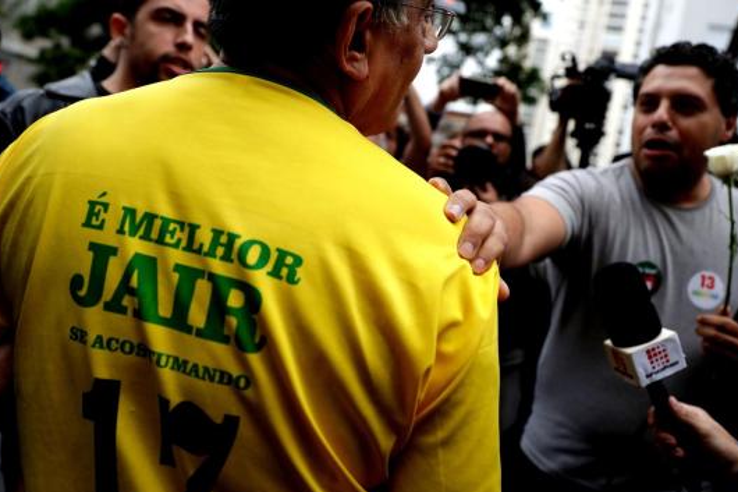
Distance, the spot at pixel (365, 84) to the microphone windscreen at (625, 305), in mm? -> 461 millimetres
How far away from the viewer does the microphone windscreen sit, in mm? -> 1257 millimetres
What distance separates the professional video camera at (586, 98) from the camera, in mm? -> 2273 millimetres
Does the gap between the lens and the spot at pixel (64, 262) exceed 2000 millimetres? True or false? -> false
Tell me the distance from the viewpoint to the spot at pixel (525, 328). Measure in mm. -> 2204 millimetres
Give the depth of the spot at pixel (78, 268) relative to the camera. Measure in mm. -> 954 millimetres
